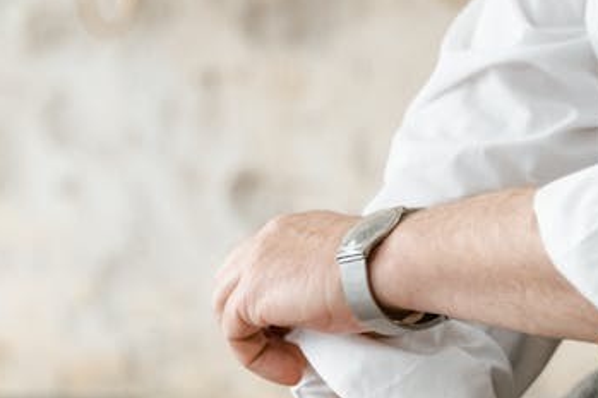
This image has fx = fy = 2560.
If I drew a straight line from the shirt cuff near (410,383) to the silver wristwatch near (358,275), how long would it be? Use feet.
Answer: 0.4
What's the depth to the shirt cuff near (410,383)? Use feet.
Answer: 4.9
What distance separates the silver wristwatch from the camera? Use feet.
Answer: 4.6
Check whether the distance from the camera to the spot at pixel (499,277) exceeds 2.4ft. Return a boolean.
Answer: true
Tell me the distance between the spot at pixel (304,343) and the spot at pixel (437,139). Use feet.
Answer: 0.5
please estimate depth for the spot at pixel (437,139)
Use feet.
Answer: 5.2
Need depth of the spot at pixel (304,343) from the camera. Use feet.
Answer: 5.0
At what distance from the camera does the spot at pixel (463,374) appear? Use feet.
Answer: 5.0
